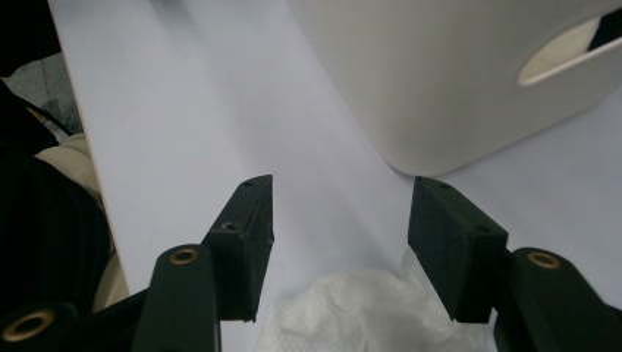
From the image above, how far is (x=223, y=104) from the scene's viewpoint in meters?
0.276

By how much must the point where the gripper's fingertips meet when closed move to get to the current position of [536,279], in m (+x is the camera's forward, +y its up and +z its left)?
(-0.053, -0.013, -0.033)

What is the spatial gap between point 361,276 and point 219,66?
0.747ft

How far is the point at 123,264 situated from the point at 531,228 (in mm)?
270

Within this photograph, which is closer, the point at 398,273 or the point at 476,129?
the point at 476,129

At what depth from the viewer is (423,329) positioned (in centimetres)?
17.5

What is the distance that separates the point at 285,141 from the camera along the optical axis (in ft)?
0.811

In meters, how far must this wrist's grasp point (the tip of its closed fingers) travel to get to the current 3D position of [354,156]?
0.123

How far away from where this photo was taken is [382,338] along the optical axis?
0.177m

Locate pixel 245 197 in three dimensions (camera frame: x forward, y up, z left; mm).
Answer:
(88, -6, 18)

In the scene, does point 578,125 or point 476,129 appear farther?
point 578,125

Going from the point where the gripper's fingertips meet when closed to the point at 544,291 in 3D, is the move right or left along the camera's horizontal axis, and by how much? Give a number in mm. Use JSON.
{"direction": "right", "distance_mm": 33}

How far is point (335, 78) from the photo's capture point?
251 millimetres

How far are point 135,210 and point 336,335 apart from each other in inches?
6.92

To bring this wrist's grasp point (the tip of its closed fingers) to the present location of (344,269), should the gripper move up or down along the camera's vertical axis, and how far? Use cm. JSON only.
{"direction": "down", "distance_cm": 5.1}

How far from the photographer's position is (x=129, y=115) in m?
0.294

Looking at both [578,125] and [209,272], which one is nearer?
[209,272]

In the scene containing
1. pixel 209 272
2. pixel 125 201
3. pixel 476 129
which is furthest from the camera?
pixel 125 201

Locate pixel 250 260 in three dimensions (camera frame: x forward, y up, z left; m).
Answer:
(0.073, -0.019, 0.014)

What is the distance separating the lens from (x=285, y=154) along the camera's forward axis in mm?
242

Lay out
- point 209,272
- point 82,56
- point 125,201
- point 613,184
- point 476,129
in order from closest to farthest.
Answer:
point 209,272 → point 476,129 → point 613,184 → point 125,201 → point 82,56

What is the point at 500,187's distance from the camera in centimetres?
20.1

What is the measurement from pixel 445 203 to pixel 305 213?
14.3 cm

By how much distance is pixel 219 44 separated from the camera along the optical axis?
0.313 m

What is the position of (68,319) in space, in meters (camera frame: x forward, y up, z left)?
(0.054, -0.024, 0.041)

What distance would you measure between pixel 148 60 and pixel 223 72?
3.62 inches

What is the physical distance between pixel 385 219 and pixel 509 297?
0.142 m
